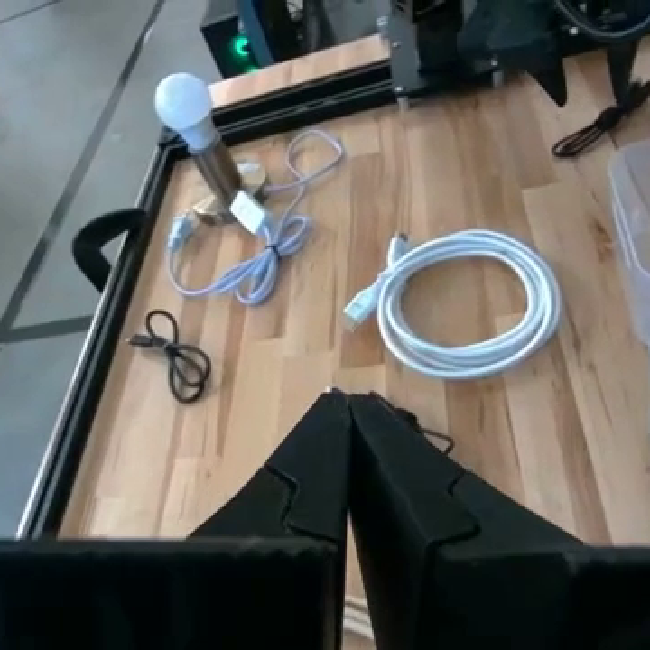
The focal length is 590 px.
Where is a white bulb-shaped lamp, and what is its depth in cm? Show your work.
Pixel: (183, 105)
Opposite edges: (178, 73), (191, 149)
Size in the image = √((191 − 178)² + (149 − 73)²) = 77 px
Actual size ≈ 7.7 cm
Distance from the camera = focal length × actual size ÷ size in the image = 590 × 7.7 ÷ 77 = 59.0 cm
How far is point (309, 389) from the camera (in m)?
0.487
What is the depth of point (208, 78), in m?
3.058
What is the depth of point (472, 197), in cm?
56.5
